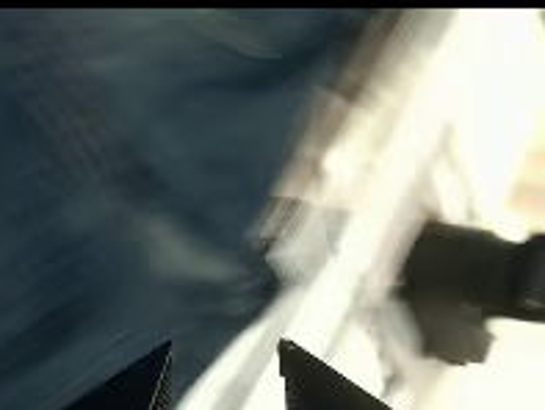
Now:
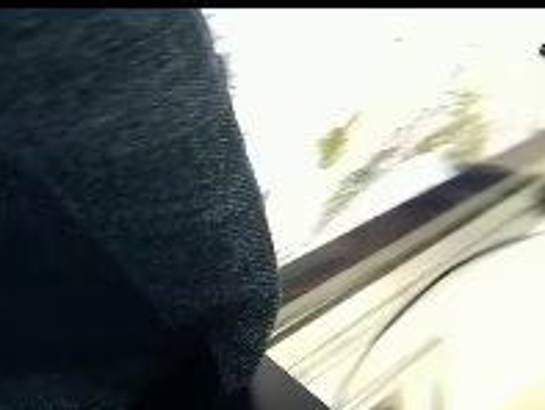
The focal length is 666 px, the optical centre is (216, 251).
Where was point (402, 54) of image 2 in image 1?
out of view
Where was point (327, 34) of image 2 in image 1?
out of view
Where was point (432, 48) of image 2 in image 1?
out of view
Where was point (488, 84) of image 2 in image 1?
out of view
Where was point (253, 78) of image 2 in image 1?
out of view
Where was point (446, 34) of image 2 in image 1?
out of view
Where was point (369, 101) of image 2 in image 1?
out of view
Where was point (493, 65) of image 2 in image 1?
out of view
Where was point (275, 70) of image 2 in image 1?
out of view
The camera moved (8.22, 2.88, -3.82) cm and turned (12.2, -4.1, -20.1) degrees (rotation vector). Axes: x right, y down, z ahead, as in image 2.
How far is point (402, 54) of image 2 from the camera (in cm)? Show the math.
Match in image 1: out of view, so can't triangulate
Depth by eye: about 58.8 cm
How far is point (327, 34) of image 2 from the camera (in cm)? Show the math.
Match in image 1: out of view, so can't triangulate
Depth by eye: about 52.5 cm
